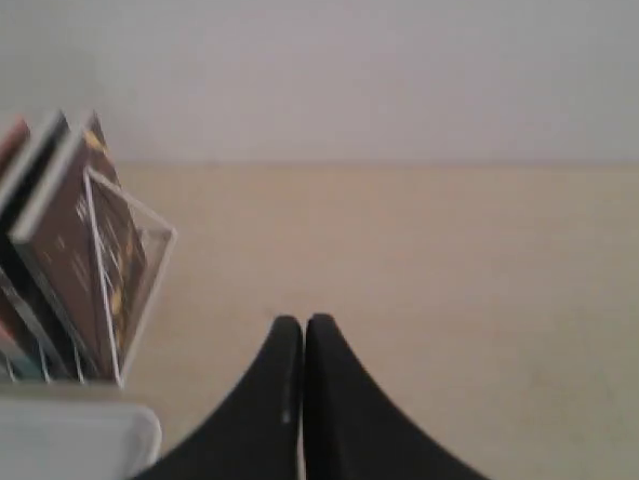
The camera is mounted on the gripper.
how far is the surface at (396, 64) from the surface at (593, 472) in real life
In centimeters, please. 40.3 cm
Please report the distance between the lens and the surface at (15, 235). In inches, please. 12.7 in
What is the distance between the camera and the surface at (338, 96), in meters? 0.593 m
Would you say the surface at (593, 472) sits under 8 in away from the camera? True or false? false
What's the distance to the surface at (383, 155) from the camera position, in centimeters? 65.3 cm
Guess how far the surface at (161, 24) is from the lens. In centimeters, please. 54.2 cm
